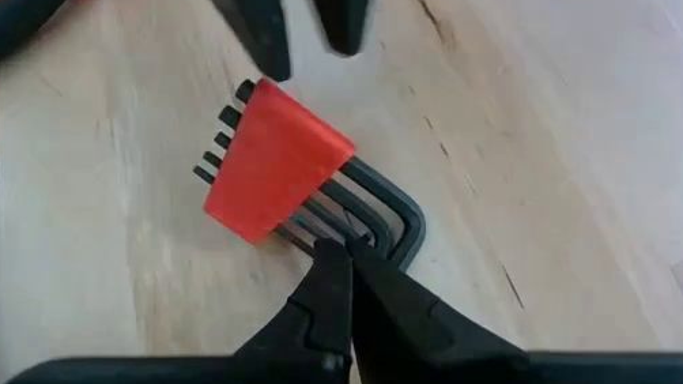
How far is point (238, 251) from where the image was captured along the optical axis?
0.114m

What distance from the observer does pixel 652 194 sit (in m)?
0.099

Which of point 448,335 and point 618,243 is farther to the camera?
point 618,243

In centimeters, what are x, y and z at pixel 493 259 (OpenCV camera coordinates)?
(3.3, 1.5, 9.8)

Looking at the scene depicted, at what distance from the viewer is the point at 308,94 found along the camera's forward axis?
0.123m

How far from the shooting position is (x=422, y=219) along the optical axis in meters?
0.103

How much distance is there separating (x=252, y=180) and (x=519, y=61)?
7.2cm

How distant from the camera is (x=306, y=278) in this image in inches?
3.27

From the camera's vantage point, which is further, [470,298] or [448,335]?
[470,298]

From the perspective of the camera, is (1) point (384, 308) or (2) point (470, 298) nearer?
(1) point (384, 308)

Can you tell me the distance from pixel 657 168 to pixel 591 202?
1.6 centimetres

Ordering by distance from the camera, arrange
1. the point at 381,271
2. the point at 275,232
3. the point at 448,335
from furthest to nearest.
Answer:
1. the point at 275,232
2. the point at 381,271
3. the point at 448,335

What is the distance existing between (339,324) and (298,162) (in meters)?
0.044

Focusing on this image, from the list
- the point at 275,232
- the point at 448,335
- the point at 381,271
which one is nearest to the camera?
the point at 448,335

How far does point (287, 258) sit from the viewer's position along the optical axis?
113 millimetres

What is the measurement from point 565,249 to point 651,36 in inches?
2.24

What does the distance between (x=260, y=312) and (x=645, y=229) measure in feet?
0.283

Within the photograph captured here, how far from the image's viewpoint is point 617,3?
0.368 feet

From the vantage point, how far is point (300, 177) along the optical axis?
0.102 meters

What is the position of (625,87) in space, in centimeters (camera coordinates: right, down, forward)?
(6.6, -2.4, 10.6)

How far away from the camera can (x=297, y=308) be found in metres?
0.070

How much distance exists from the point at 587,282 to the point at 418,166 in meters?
0.043

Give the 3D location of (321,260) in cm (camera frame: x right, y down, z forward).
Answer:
(-0.4, 1.4, 9.3)
